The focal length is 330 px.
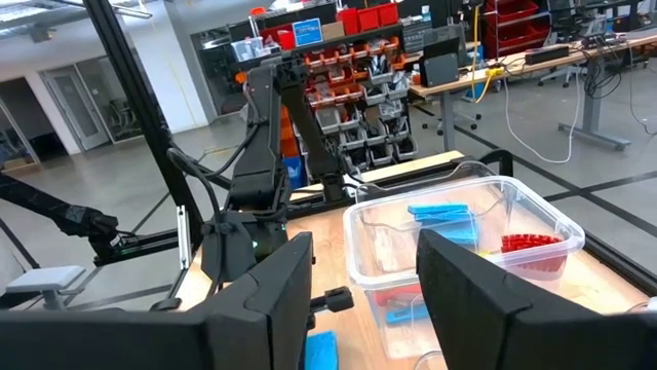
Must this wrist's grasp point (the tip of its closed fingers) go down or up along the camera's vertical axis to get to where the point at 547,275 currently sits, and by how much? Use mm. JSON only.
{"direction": "down", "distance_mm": 83}

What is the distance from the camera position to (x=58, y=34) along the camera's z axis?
4536 millimetres

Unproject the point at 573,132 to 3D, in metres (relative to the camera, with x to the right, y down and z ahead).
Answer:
(2.075, -0.461, 2.792)

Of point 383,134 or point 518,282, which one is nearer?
point 518,282

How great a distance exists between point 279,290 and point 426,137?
353.9 centimetres

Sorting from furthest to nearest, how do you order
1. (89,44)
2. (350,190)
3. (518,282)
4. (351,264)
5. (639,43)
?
(89,44), (639,43), (350,190), (351,264), (518,282)

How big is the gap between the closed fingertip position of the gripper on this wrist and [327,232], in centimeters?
64.2

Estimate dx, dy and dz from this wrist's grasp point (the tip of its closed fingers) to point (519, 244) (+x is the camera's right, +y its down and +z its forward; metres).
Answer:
(0.208, 0.048, 0.270)

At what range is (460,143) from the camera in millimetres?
3165

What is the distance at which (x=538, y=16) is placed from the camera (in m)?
3.72

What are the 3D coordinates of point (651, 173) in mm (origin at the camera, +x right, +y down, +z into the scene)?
(2031, -82, 2071)

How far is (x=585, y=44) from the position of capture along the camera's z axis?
7.407 feet

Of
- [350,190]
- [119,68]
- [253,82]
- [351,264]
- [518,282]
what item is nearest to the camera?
[518,282]

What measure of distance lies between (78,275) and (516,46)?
451.8 centimetres

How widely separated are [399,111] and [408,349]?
2.05 meters

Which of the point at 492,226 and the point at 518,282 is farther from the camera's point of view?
the point at 492,226

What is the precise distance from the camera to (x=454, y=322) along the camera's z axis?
0.261ft

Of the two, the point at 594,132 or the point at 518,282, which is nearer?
the point at 518,282

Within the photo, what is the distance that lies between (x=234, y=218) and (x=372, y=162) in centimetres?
209.8

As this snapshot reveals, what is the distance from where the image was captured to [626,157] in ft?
7.54

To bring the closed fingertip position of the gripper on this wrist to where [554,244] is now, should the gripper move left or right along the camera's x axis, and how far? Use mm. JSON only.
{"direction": "right", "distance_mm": 229}

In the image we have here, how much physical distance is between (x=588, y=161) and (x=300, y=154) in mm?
2115

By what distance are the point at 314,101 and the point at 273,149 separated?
1.89m

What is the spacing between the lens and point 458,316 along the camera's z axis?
78 mm

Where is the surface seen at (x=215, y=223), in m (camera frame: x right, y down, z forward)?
(-0.129, 0.042, 0.372)

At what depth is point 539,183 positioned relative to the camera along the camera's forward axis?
7.416 feet

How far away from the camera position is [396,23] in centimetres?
213.8
